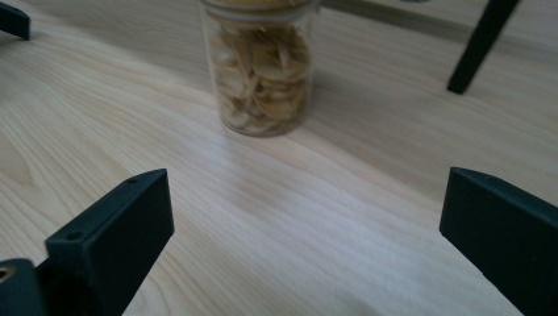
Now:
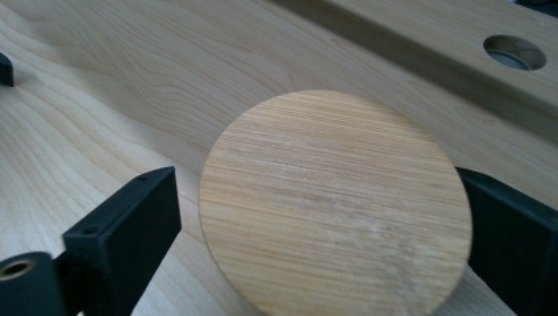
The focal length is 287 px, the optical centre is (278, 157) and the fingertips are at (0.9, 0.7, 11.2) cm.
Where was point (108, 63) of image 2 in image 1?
[104, 22]
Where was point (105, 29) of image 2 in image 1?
[97, 6]
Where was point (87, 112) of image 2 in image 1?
[92, 48]
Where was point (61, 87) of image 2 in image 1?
[69, 38]
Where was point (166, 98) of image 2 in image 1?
[153, 36]
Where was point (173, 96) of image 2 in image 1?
[158, 35]
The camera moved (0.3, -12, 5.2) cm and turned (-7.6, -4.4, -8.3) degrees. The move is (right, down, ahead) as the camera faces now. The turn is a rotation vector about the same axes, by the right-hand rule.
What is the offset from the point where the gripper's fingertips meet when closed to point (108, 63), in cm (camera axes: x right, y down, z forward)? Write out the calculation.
Same point in image 1: (104, 22)
Lens distortion: small
Without the rotation = (104, 22) rotated by (7.6, 4.4, 8.3) degrees = (145, -45)
Disparity in y = -45 - 63 = -108 px
Pixels from centre = -45 - 157 = -202 px
Depth = (focal length * move down - pixels from centre * move ahead) / disparity = (287 * (-12) - (-202) * 5.2) / (-108) = (-3444 - (-1050.4)) / (-108) = -2393.6 / (-108) = 22.2 cm
Right of the camera = (x - centre x) * depth / focal length = (108 - 278) * 22.2 / 287 = -13.1 cm
Down from the camera = (y - centre y) * depth / focal length = (63 - 157) * 22.2 / 287 = -7.3 cm
Offset = (right, down, depth) - fingertips = (-13.1, -7.3, 22.2) - (0.9, 0.7, 11.2) = (-14.0, -8.0, 11.0) cm
Between the fingers? no
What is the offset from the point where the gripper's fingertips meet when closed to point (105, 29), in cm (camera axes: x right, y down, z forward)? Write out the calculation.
Same point in image 1: (97, 6)
Lens distortion: small
Without the rotation = (97, 6) rotated by (7.6, 4.4, 8.3) degrees = (139, -63)
Disparity in y = -63 - 29 = -92 px
Pixels from centre = -63 - 157 = -220 px
Depth = (focal length * move down - pixels from centre * move ahead) / disparity = (287 * (-12) - (-220) * 5.2) / (-92) = (-3444 - (-1144)) / (-92) = -2300 / (-92) = 25.0 cm
Right of the camera ≈ -15.2 cm
Down from the camera ≈ -11.3 cm
Offset = (right, down, depth) - fingertips = (-15.2, -11.3, 25.0) - (0.9, 0.7, 11.2) = (-16.1, -12.0, 13.8) cm
Between the fingers? no
